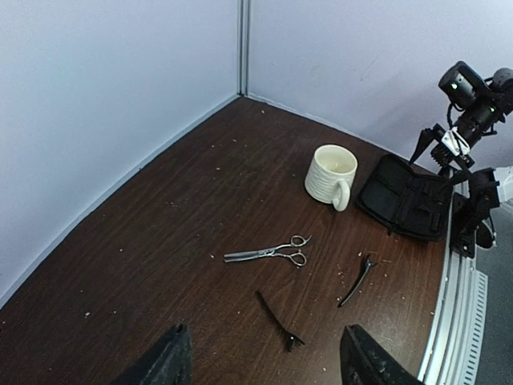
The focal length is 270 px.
1. How much farther forward along the gripper's pointing direction is the scissors seen at (298, 241) than the fingertips? Tell me briefly.
14.1 inches along the approach axis.
2. Along the gripper's forward direction, how far do the fingertips have left to the white mug seen at (330, 176)? Tell me briefly.
It's 16.3 inches.
3. Looking at the image, is the scissors seen at (298, 241) situated on the gripper's left or right? Tell me briefly.
Pretty sure it's right.
4. Lateral shift needed to align the end effector with the white mug seen at (330, 176)? Tell me briefly.
4.8 inches right, more or less.
